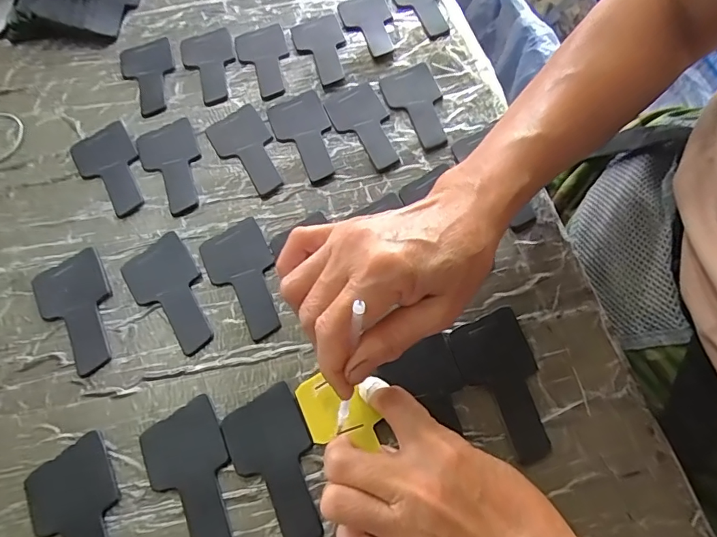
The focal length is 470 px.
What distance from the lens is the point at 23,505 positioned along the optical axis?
0.896 ft

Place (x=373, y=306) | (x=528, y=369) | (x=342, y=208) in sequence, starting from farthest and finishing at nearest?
1. (x=342, y=208)
2. (x=528, y=369)
3. (x=373, y=306)

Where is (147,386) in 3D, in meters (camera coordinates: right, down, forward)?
(-0.135, 0.075, 0.303)

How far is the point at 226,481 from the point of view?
0.277m

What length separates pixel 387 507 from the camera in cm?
22.4

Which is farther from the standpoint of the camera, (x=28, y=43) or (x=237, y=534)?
(x=28, y=43)

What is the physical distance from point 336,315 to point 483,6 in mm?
794

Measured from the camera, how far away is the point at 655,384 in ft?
1.039

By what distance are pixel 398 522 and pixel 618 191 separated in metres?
0.288

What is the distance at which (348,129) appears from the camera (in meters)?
0.392

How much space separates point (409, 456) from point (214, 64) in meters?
0.366

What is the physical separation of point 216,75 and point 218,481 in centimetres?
32.8

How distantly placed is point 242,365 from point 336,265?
118mm

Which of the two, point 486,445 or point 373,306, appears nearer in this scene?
point 373,306

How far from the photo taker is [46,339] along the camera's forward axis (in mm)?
317

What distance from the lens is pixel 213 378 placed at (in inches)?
11.99

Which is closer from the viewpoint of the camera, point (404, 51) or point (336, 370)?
point (336, 370)

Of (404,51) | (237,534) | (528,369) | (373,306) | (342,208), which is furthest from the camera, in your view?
(404,51)

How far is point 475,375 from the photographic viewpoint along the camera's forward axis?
0.986ft

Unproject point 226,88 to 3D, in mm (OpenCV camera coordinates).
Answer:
(-115, -156, 412)

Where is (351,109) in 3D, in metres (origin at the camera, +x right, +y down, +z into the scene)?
(-0.005, -0.135, 0.401)

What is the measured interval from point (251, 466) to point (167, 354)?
9.3 centimetres

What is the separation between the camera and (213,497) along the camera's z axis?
0.896 feet
